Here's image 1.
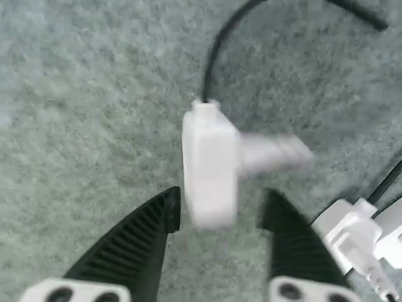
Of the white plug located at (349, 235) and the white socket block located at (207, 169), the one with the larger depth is the white plug.
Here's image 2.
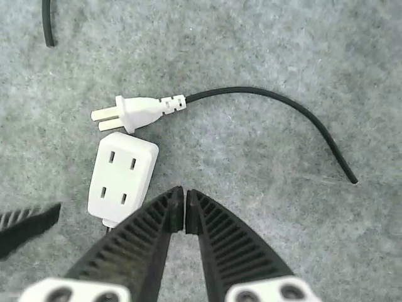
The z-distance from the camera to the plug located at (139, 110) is 6.5 in.
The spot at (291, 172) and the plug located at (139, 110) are 4.0 in apart.
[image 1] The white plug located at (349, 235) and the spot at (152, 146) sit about 4.9 in from each other.
